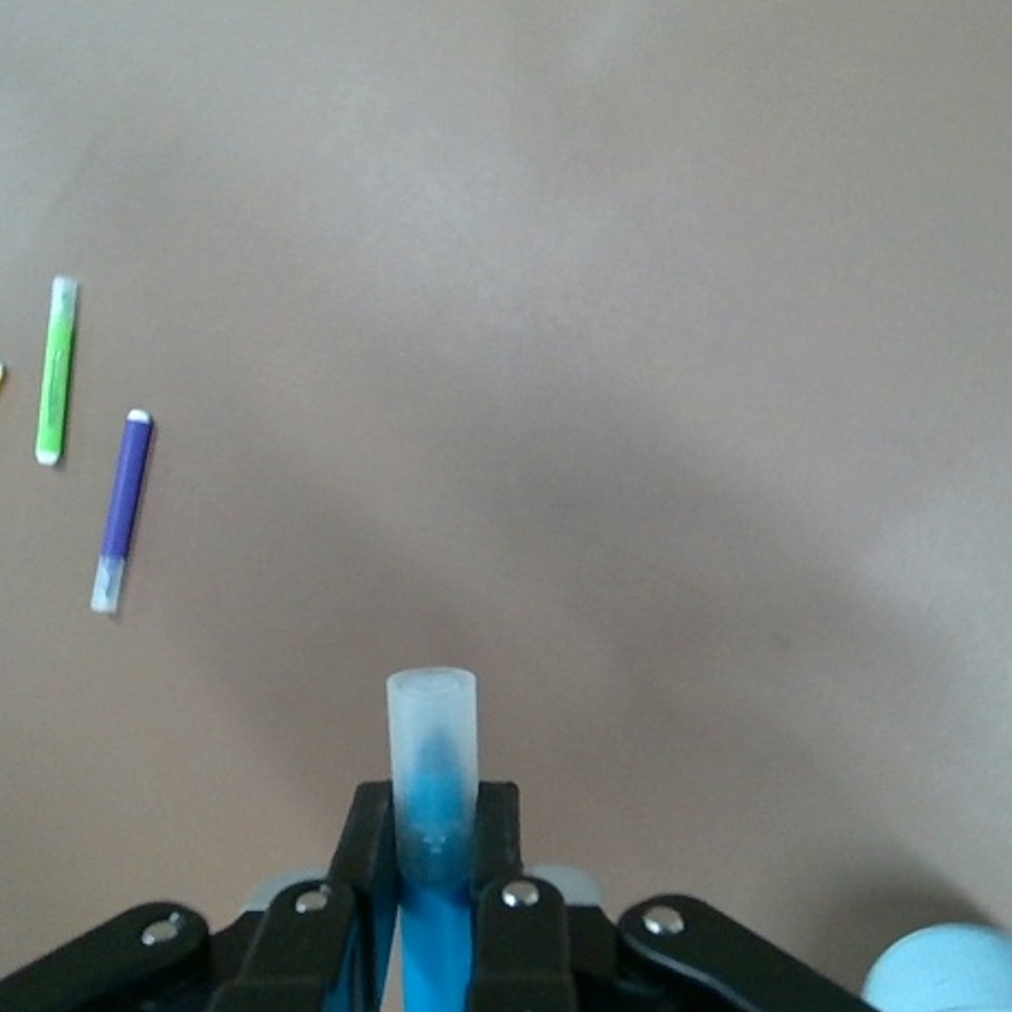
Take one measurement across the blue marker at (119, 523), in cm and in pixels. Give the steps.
True size ≈ 13.4 cm
Edges: (103, 613), (141, 411)
Size in the image = sqrt((141 - 103)^2 + (613 - 411)^2) = 206 px
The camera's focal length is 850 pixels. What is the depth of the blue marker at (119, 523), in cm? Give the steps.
Depth = focal length * true size / size in the image = 850 * 13.4 / 206 = 55.3 cm
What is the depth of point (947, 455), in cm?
36.2
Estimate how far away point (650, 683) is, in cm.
40.4
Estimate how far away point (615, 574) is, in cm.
41.7
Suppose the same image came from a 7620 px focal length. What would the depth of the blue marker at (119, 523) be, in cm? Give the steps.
Depth = focal length * true size / size in the image = 7620 * 13.4 / 206 = 495.7 cm
